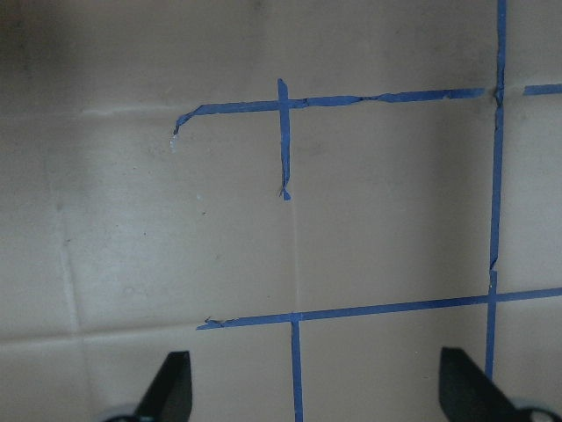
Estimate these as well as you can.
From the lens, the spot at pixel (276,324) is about 477 mm away.
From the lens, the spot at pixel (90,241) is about 444 mm away.
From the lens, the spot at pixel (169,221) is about 446 mm away.
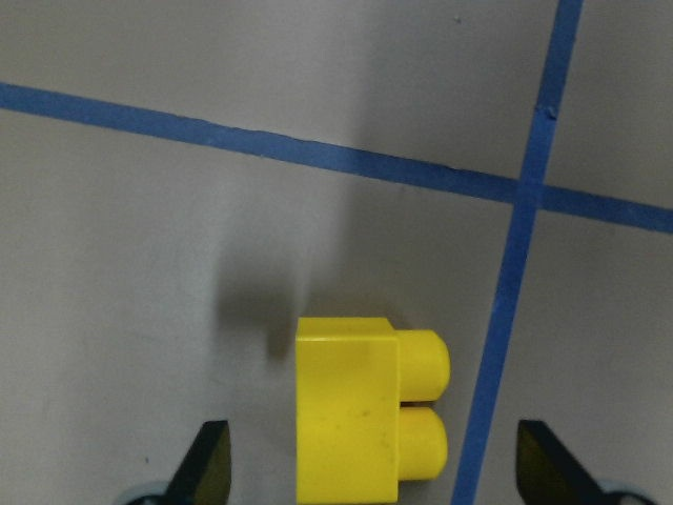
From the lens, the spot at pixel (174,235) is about 195 mm away.
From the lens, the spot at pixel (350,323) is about 189 mm away.
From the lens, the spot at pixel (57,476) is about 203 mm away.
